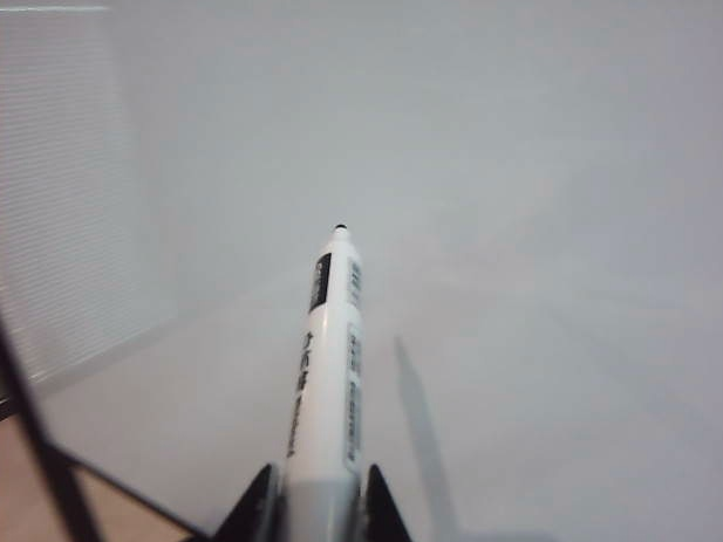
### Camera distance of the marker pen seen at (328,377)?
About 115 mm.

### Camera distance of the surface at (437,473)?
About 334 mm.

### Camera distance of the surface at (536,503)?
About 296 mm.

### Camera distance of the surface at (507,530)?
About 315 mm.

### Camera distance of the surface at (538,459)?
About 288 mm.

